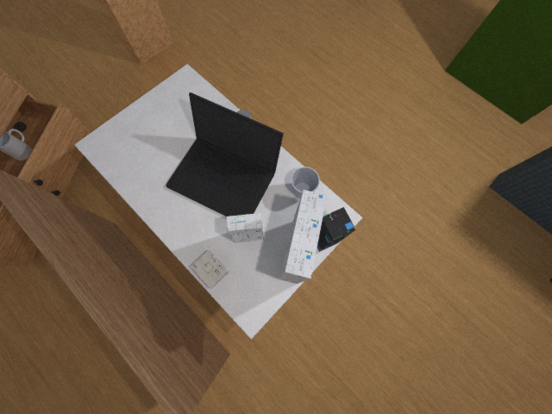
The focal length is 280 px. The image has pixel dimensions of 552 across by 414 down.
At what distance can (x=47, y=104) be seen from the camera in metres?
1.258

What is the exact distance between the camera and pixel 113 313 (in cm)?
73.7

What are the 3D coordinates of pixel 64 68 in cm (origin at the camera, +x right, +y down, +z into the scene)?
(-140.2, -91.7, 183.2)

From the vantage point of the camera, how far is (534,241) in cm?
155.8

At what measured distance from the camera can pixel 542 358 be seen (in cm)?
137.5

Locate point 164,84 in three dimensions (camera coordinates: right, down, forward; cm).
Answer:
(-43.2, -47.6, 107.1)

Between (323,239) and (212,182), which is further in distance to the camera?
(212,182)

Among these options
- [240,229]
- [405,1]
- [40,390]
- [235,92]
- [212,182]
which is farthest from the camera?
[405,1]

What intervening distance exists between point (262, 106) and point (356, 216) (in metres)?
1.147

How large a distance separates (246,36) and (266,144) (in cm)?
150.7

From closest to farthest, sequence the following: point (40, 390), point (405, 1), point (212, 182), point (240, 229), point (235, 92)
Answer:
point (240, 229) < point (212, 182) < point (40, 390) < point (235, 92) < point (405, 1)

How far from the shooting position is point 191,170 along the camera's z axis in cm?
95.0

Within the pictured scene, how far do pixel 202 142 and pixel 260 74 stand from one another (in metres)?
1.107

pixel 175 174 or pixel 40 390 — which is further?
pixel 40 390

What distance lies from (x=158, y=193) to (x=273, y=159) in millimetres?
407

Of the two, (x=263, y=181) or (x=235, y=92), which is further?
(x=235, y=92)

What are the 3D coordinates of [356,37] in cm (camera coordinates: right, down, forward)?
(57.8, -121.4, 198.2)

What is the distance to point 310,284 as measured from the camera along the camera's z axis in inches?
57.25

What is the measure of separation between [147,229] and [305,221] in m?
1.193

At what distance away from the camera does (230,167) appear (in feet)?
3.139

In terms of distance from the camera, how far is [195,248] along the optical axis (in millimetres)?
882

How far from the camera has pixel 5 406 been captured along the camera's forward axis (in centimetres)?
125.6

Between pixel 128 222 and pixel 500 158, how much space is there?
2250mm
